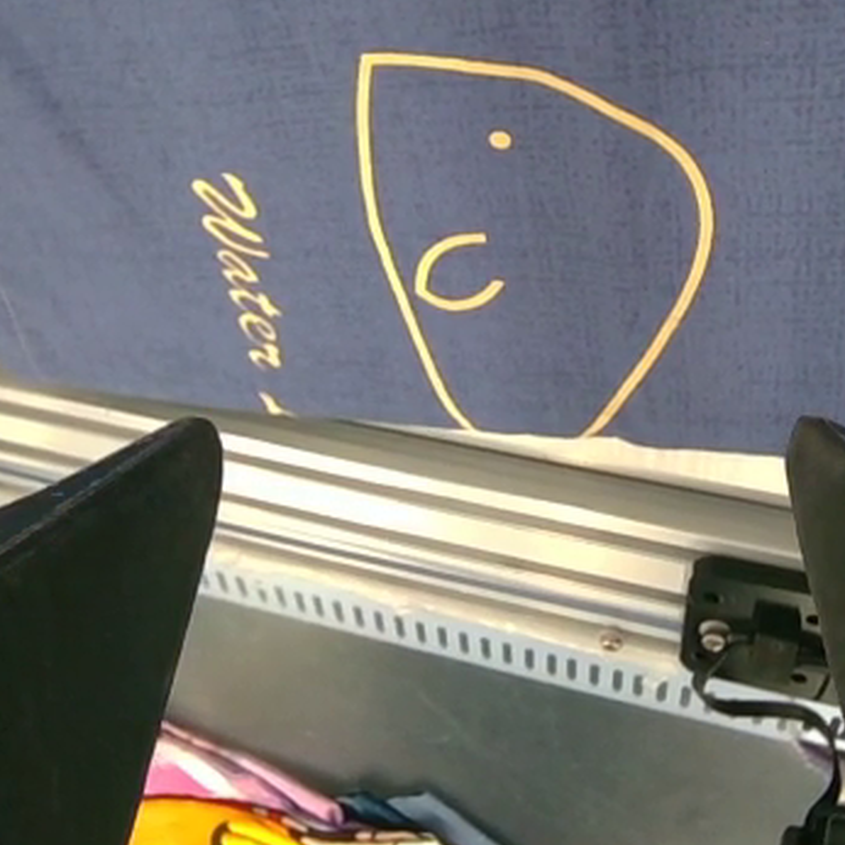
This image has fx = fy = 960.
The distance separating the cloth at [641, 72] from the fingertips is 0.145 m.
